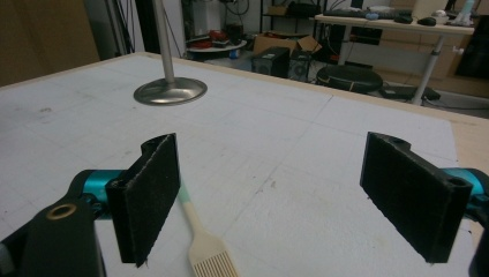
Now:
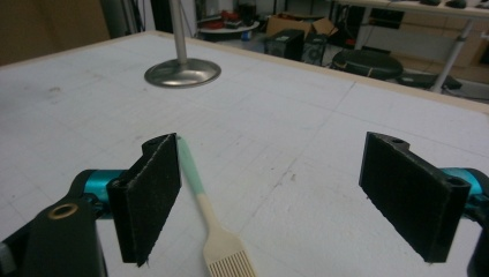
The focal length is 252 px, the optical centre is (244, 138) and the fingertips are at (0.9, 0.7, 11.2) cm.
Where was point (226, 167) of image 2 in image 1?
[211, 177]
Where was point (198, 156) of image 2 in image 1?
[185, 168]
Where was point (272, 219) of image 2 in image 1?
[253, 223]
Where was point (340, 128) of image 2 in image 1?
[318, 138]
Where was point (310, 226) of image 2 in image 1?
[288, 228]
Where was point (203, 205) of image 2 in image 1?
[189, 212]
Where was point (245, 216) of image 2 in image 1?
[227, 221]
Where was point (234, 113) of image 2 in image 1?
[219, 127]
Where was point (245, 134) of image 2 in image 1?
[229, 146]
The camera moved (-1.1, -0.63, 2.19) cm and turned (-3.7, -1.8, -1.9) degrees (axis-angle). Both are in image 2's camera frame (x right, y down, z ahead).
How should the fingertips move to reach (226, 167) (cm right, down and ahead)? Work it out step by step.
Same point in image 1: (211, 177)
Lens distortion: small
Without the rotation = (211, 177) rotated by (3.7, 1.8, 1.9) degrees = (218, 159)
Disparity in x = 218 - 226 = -8 px, too small to triangulate
Estimated depth ≈ 27.8 cm
Right of the camera = (x - centre x) * depth / focal length = (226 - 244) * 27.8 / 252 = -2.0 cm
Down from the camera = (y - centre y) * depth / focal length = (167 - 138) * 27.8 / 252 = 3.2 cm
Offset = (right, down, depth) - fingertips = (-2.0, 3.2, 27.8) - (0.9, 0.7, 11.2) = (-2.9, 2.5, 16.6) cm
Is that point where the fingertips would close? no
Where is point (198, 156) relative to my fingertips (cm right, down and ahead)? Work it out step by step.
Same point in image 1: (185, 168)
Lens distortion: small
Without the rotation = (185, 168) rotated by (3.7, 1.8, 1.9) degrees = (193, 150)
Disparity in y = 150 - 156 = -6 px, too small to triangulate
Estimated depth ≈ 29.3 cm
Right of the camera = (x - centre x) * depth / focal length = (198 - 244) * 29.3 / 252 = -5.3 cm
Down from the camera = (y - centre y) * depth / focal length = (156 - 138) * 29.3 / 252 = 2.1 cm
Offset = (right, down, depth) - fingertips = (-5.3, 2.1, 29.3) - (0.9, 0.7, 11.2) = (-6.2, 1.4, 18.1) cm
Is that point where the fingertips would close? no
